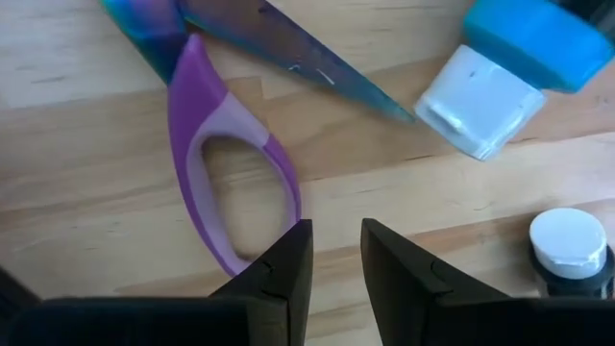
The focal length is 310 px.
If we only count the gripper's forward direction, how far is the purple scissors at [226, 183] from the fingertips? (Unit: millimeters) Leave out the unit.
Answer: 10
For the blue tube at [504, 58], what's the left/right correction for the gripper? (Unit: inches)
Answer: right 1.4
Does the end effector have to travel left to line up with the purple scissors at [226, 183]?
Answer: yes
